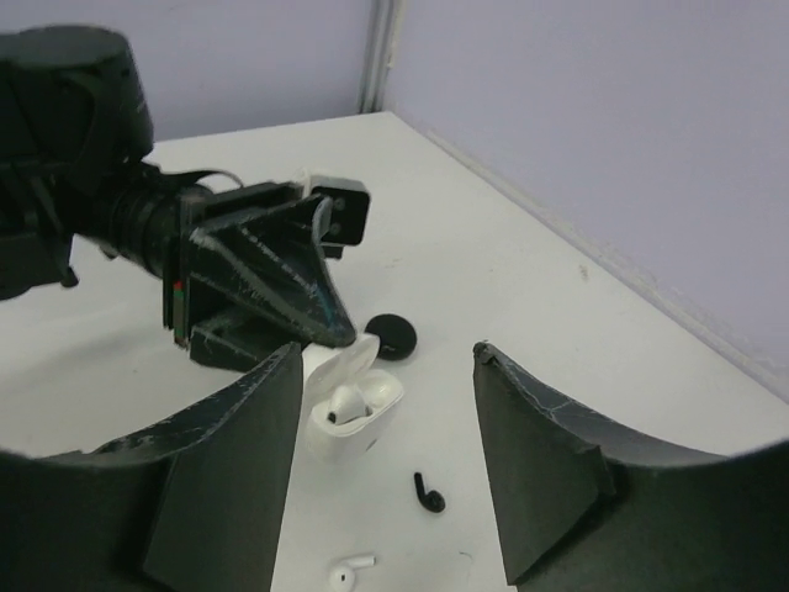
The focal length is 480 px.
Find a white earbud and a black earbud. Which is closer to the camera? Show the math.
White earbud: at (347, 403), depth ≈ 18.8 cm
Black earbud: at (432, 500), depth ≈ 33.8 cm
Compare the depths: 18.8 < 33.8
Answer: white earbud
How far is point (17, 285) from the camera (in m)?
0.256
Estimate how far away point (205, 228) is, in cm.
20.6
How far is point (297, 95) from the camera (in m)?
0.763
